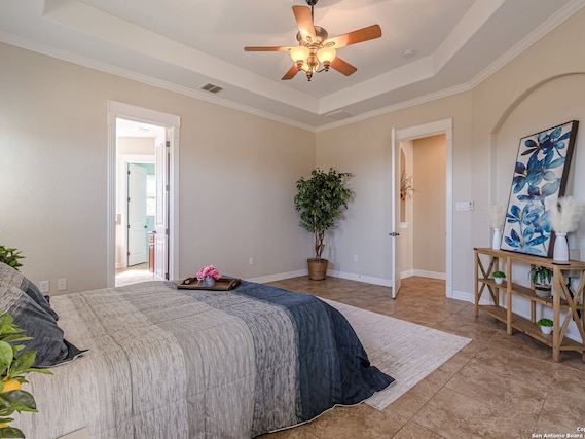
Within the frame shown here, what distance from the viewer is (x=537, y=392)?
200 cm

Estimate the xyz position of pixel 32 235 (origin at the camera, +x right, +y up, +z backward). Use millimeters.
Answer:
(-2644, -168, -3091)

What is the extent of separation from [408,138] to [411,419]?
12.9ft

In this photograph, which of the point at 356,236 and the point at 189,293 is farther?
the point at 356,236

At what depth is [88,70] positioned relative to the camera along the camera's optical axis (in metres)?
3.42

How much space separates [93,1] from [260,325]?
10.9ft

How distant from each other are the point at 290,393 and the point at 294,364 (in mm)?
151

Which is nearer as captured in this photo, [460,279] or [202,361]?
[202,361]

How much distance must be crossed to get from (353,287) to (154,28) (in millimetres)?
4282

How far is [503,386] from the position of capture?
6.82 feet

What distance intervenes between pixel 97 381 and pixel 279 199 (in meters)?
4.43

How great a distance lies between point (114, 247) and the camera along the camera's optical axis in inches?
144

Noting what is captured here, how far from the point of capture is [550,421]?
1.73m

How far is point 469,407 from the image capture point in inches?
72.8

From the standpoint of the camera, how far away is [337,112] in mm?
5110

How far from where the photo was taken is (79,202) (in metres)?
3.38

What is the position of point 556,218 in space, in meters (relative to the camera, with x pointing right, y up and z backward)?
(2.12, 0.01, -2.46)

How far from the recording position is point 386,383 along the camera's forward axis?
2.05 meters

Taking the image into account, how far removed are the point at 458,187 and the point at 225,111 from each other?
3522 mm

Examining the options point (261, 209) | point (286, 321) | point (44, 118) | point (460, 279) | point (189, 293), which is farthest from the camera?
point (261, 209)

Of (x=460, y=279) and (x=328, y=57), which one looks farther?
(x=460, y=279)

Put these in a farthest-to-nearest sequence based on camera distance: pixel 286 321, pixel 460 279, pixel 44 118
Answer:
pixel 460 279 → pixel 44 118 → pixel 286 321

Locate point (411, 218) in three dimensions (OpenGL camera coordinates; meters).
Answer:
(2.36, 0.02, -6.05)
